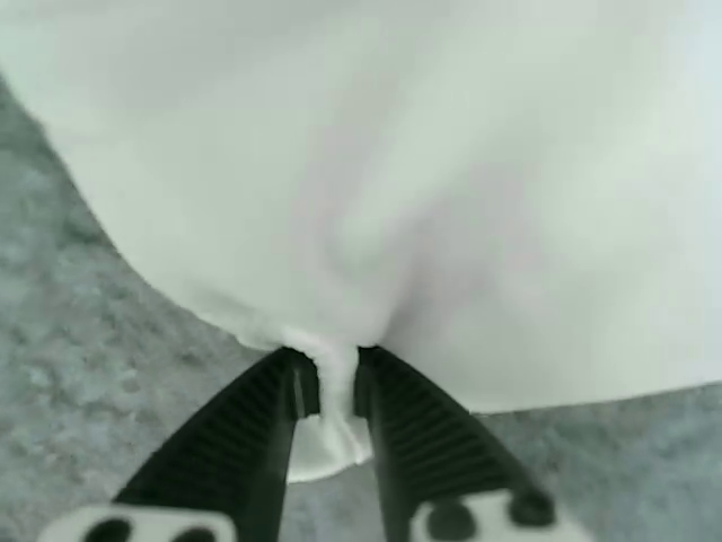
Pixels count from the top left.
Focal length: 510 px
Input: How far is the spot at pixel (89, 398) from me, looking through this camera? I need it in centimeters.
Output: around 13.4 cm
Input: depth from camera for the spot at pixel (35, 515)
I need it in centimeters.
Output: around 15.5 cm
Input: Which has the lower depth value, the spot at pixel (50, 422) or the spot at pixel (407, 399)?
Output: the spot at pixel (407, 399)
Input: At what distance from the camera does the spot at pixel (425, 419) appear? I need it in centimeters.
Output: around 9.6 cm
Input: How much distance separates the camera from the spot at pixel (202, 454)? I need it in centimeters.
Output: around 8.7 cm
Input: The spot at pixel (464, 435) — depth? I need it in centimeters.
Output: around 9.1 cm
